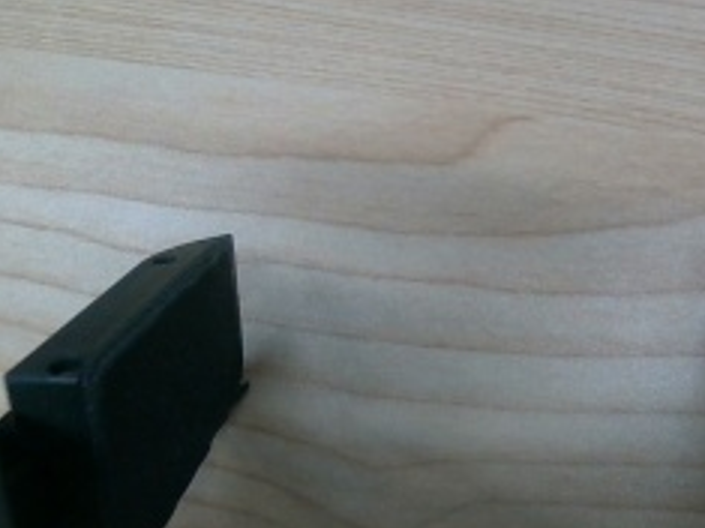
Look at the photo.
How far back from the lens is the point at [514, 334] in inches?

It's roughly 4.0 inches from the lens.

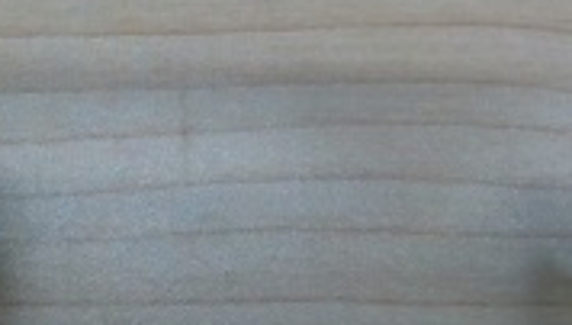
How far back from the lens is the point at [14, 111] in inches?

It's roughly 4.3 inches from the lens.

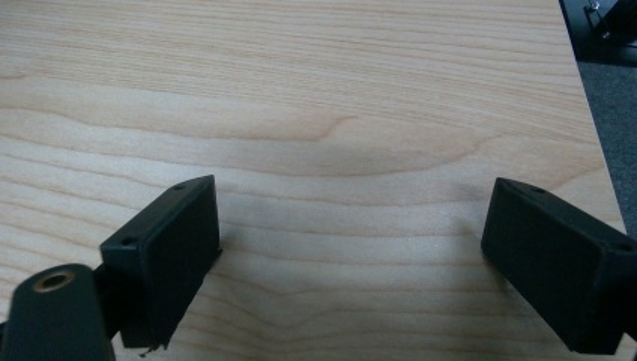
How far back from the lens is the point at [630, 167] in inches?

It's roughly 33.0 inches from the lens.

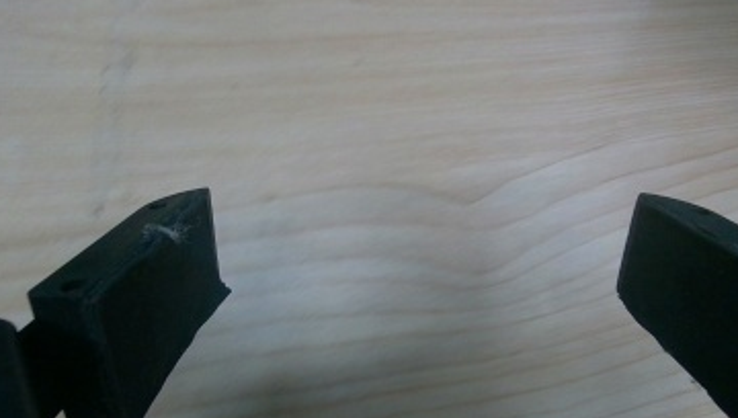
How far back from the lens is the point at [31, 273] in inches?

It's roughly 5.3 inches from the lens.

